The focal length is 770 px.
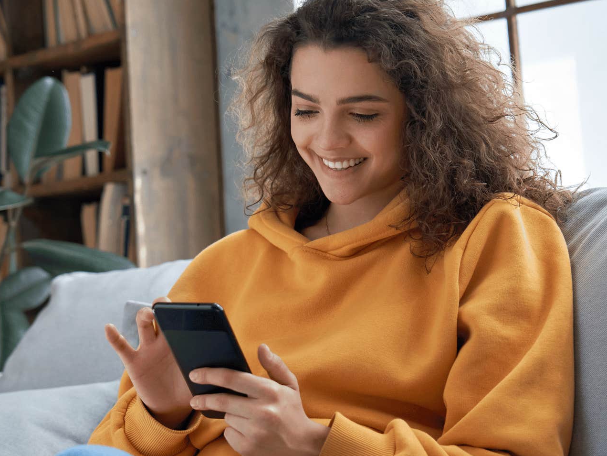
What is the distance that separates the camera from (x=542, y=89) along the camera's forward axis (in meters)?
2.06

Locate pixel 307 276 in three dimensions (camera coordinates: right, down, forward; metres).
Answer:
(0.00, 0.07, 1.11)

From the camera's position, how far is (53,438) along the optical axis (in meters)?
1.19

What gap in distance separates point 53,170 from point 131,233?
470mm

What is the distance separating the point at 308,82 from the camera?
1.08 meters

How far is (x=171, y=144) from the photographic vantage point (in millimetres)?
2318

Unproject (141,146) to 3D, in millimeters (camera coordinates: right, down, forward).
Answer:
(-472, -236, 2229)

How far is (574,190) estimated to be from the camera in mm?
1157

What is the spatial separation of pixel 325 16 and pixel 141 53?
129 centimetres

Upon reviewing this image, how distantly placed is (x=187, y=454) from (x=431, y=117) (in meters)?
0.57

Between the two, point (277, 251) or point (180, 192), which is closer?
point (277, 251)

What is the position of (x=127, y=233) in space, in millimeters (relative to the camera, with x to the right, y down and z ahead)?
(-535, 15, 2332)

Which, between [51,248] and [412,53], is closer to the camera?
[412,53]

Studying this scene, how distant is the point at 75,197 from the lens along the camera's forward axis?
2.64 metres

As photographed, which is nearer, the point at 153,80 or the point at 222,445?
the point at 222,445

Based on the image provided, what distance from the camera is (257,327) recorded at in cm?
110

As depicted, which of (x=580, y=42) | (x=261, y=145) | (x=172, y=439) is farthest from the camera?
(x=580, y=42)

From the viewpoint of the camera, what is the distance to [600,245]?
988 millimetres

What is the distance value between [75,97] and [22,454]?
5.13 feet

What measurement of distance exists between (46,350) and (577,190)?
1026mm

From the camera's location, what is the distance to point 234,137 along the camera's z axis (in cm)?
245

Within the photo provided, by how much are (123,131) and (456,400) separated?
1771mm

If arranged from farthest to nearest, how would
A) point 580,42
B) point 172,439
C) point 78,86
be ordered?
1. point 78,86
2. point 580,42
3. point 172,439
